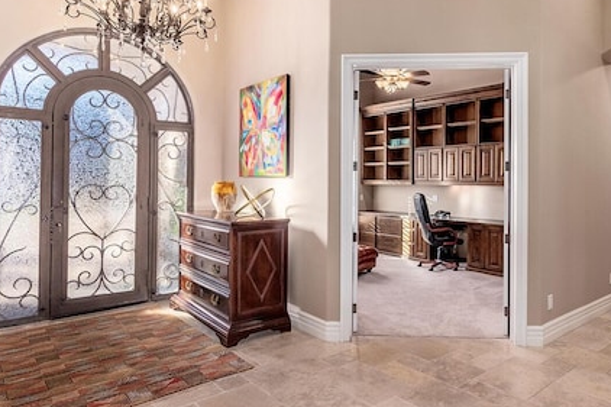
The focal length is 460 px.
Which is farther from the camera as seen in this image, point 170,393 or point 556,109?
point 556,109

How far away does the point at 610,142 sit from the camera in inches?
180

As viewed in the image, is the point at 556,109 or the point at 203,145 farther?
the point at 203,145

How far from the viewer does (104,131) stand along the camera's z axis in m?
5.02

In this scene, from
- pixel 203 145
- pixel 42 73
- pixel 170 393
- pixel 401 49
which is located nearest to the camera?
pixel 170 393

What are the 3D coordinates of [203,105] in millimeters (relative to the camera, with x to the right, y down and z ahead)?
(-1198, -1184, 5585)

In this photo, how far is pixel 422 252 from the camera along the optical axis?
7618 mm

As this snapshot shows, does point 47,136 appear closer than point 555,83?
No

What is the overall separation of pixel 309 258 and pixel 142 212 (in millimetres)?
2109

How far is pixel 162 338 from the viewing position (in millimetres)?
4242

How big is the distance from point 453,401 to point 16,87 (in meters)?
4.66

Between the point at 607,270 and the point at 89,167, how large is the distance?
551 cm

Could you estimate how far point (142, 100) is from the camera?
5196mm

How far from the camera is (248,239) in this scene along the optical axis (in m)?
4.08

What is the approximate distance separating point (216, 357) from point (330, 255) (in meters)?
1.20

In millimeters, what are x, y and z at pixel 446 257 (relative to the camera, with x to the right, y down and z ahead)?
(2315, 868, 7387)

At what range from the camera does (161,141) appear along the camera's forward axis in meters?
5.37

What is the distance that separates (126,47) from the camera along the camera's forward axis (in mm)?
5069

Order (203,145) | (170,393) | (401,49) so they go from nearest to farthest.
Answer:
(170,393) < (401,49) < (203,145)

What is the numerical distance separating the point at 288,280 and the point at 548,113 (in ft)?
9.17

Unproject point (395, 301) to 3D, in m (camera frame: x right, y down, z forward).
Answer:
(1.05, 1.12, 5.27)

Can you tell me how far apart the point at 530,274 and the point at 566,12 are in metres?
2.38

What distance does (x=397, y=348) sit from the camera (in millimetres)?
3832
